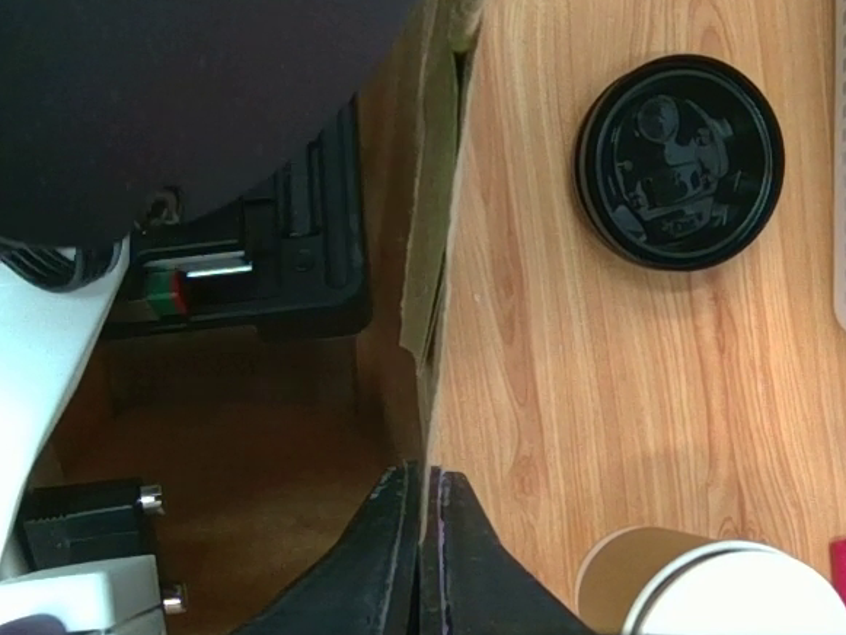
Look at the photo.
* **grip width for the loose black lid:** 3.8in
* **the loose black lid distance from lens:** 16.3in
